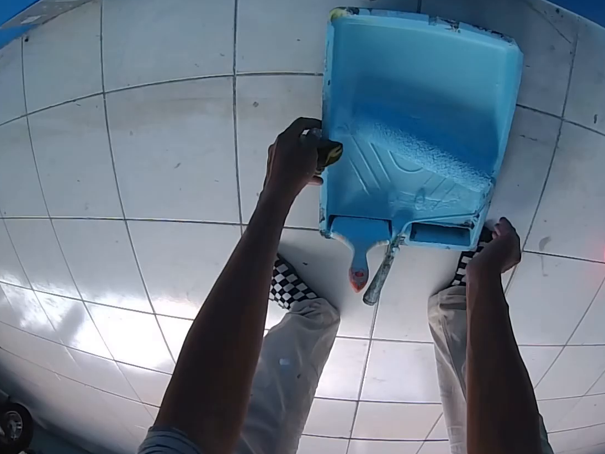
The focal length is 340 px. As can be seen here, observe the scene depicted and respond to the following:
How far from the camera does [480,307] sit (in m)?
0.412

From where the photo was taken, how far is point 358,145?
0.553 meters

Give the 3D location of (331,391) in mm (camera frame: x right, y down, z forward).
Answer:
(83, 511, 973)

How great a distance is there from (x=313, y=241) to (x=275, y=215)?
34.1 centimetres

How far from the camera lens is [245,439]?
406 mm

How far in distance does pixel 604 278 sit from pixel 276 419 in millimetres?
844

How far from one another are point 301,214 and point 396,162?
0.235m

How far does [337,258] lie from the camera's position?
0.750 meters

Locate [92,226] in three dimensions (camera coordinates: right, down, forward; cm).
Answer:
(-55.3, -1.9, 77.0)

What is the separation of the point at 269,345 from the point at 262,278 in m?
0.284

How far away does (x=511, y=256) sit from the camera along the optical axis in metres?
0.453

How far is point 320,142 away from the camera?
49.0 cm

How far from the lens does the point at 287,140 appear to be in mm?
465

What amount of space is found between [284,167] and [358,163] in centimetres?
18.3

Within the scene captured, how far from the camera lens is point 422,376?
84.1 centimetres

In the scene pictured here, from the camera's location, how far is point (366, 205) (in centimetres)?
59.4

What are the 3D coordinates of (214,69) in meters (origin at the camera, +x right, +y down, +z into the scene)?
(-0.163, -0.286, 0.553)

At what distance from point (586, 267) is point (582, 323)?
22.1cm
